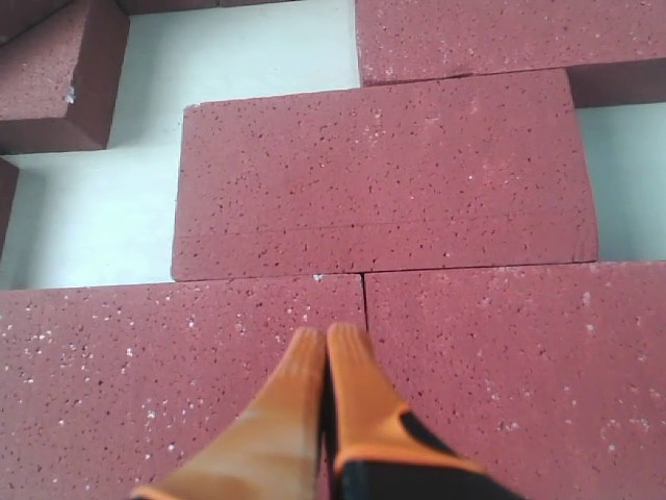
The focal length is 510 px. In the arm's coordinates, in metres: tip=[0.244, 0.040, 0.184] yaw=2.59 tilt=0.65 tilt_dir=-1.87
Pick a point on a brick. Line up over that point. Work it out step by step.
Brick: pixel (531, 365)
Spot straight below the gripper: (378, 368)
Offset right in the image ~ 0.076 m
Offset up in the image ~ 0.003 m
Image right, in the arm's axes = (cos(yaw), sin(yaw)) = (cos(2.59), sin(2.59)) = (-0.852, 0.524)
Image up, in the arm's axes = (-sin(yaw), cos(yaw)) = (-0.524, -0.852)
Move = offset right * image right + offset up * image up = 0.076 * (-0.852, 0.524) + 0.003 * (-0.524, -0.852) = (-0.066, 0.037) m
New position = tip + move = (0.244, 0.040) + (-0.066, 0.037) = (0.178, 0.077) m
Distance to move = sqrt((-0.066)**2 + 0.037**2) = 0.076 m
Already lined up (within 0.02 m)? 0.076 >= 0.02, so no
